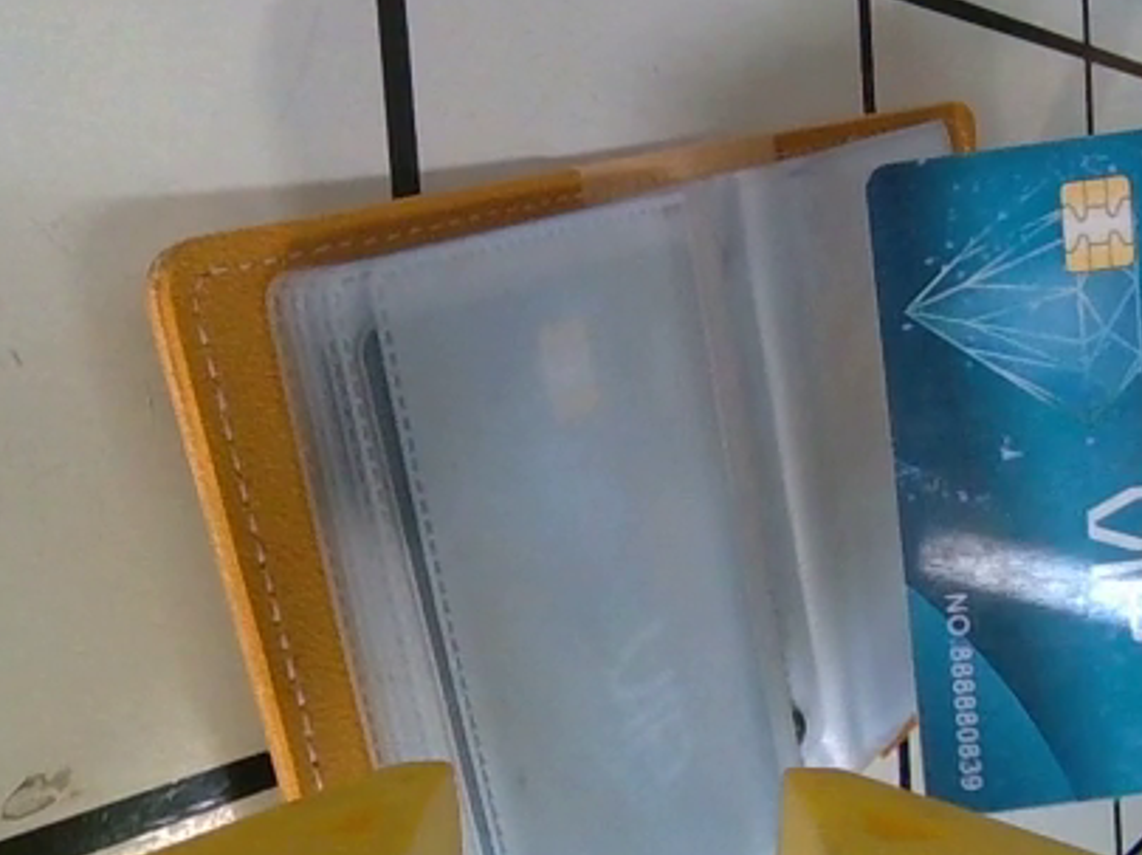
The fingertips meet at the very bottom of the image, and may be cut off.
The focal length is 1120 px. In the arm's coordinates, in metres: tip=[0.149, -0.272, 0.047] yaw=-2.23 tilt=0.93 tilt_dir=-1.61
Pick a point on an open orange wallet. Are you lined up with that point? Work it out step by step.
Open orange wallet: pixel (545, 548)
Going straight down, the gripper lands at: (412, 755)
Offset right in the picture ≈ 0.016 m
Offset up in the picture ≈ 0.020 m
Picture right, in the arm's axes = (cos(yaw), sin(yaw)) = (cos(-2.23), sin(-2.23)) = (-0.612, -0.790)
Picture up, in the arm's axes = (-sin(yaw), cos(yaw)) = (0.790, -0.612)
Move = offset right × picture right + offset up × picture up = 0.016 × (-0.612, -0.790) + 0.020 × (0.790, -0.612) = (0.006, -0.025) m
New position = tip + move = (0.149, -0.272) + (0.006, -0.025) = (0.155, -0.297) m
Distance to move = √(0.006² + (-0.025)²) = 0.026 m
Lined up (within 0.02 m)? 0.026 ≥ 0.02, so no
